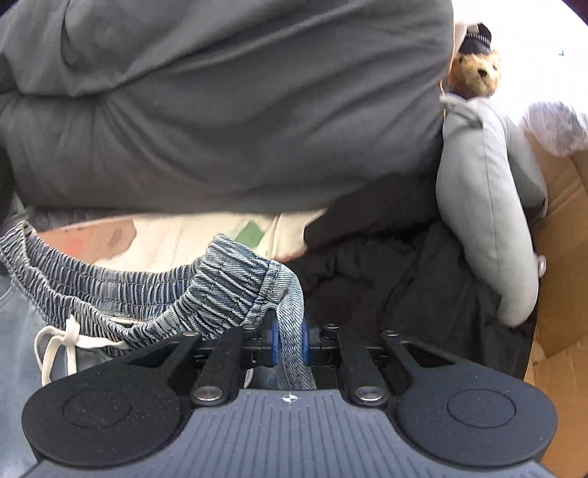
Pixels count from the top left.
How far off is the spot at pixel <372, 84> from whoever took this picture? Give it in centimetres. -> 24.1 centimetres
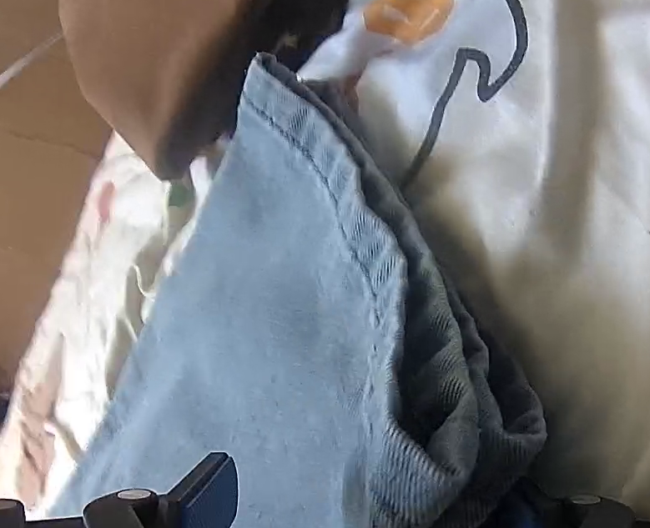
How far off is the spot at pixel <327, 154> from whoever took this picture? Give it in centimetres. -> 21.7 centimetres
